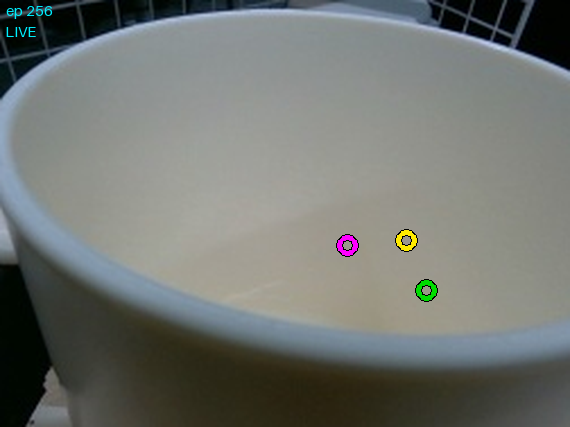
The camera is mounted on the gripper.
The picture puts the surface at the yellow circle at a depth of 5.2in.
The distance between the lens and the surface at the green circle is 5.1in.
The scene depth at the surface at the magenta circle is 5.6in.
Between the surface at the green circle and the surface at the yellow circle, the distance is 0.5in.
